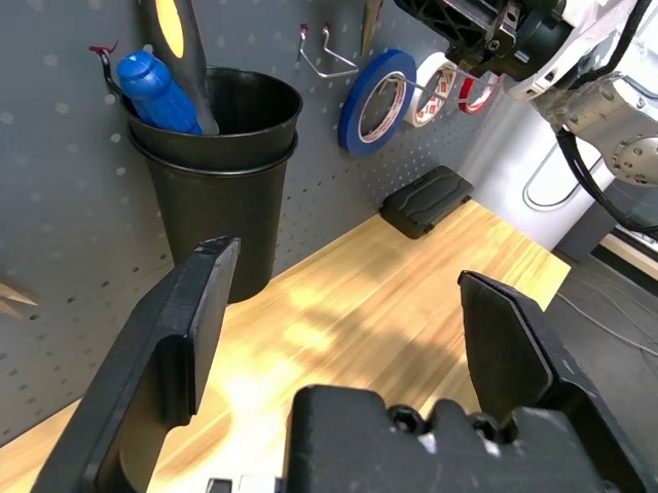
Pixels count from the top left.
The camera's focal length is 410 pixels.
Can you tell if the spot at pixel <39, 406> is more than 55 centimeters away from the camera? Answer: nope
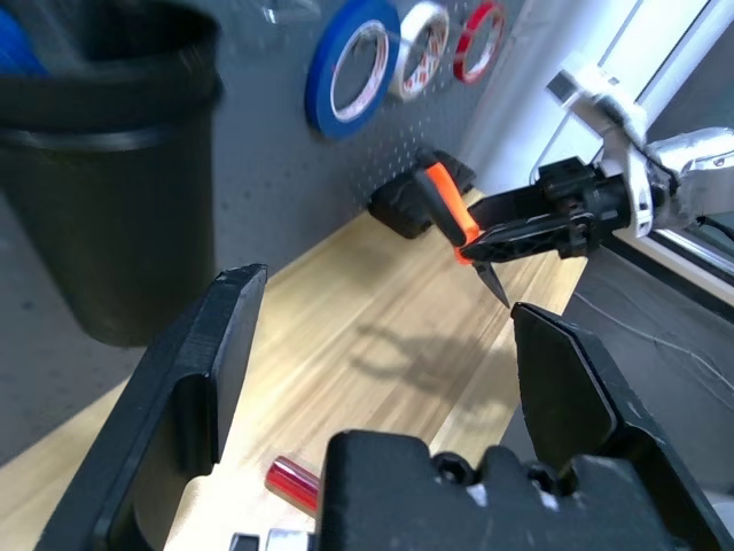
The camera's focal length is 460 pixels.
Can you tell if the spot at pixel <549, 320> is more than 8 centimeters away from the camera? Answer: yep
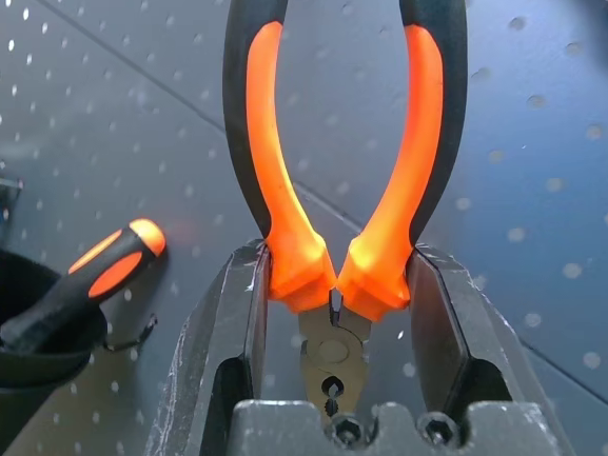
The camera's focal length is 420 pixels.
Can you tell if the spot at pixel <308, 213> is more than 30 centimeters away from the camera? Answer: nope
